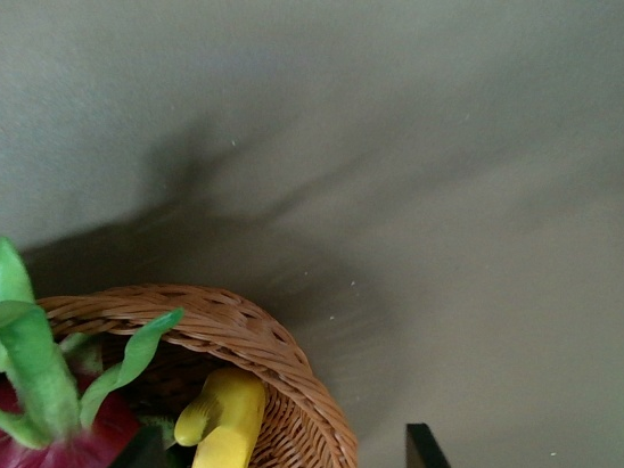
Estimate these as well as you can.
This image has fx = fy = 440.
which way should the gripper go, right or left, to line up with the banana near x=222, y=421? Left.
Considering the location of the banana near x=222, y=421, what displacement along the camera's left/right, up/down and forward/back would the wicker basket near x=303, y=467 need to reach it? 40 millimetres left / 54 millimetres up / 70 millimetres back.
